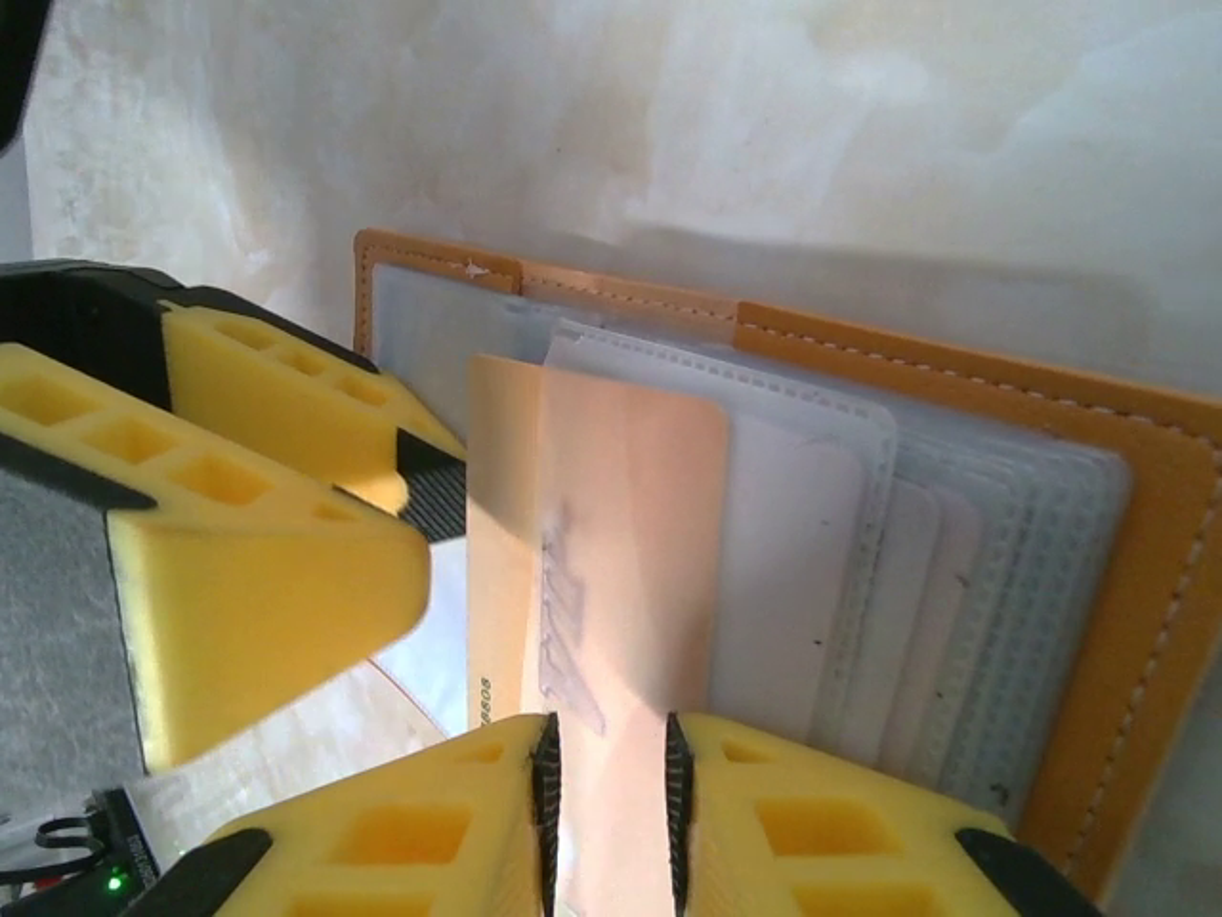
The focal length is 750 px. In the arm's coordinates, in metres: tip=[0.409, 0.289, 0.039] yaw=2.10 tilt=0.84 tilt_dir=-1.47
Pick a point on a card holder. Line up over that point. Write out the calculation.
Card holder: at (1152, 629)
Spot straight below the gripper: (668, 724)
Error right in the picture: about 0.049 m
Error up in the picture: about 0.023 m
Picture right, in the arm's axes = (cos(yaw), sin(yaw)) = (cos(2.10), sin(2.10)) = (-0.505, 0.863)
Picture up, in the arm's axes = (-sin(yaw), cos(yaw)) = (-0.863, -0.505)
Move = error right * picture right + error up * picture up = 0.049 * (-0.505, 0.863) + 0.023 * (-0.863, -0.505) = (-0.045, 0.031) m
Target = tip + move = (0.409, 0.289) + (-0.045, 0.031) = (0.364, 0.320) m
Length of the move = sqrt((-0.045)^2 + 0.031^2) = 0.055 m
Lined up before moving (within 0.02 m)? 0.055 >= 0.02, so no
